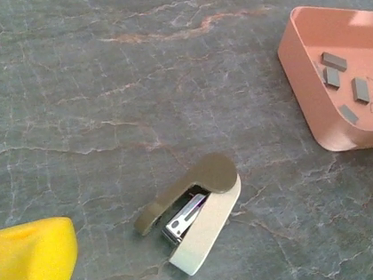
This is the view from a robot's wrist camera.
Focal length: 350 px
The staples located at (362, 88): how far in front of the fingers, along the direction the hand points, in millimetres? About 234 mm.
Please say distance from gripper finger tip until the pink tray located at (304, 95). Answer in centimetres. About 21.0 cm.
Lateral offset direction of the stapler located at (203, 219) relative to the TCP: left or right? Left for the stapler located at (203, 219).
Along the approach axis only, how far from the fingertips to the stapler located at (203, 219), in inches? 3.1 in.
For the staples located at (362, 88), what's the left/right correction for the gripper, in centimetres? Estimate: 13.1 cm right.
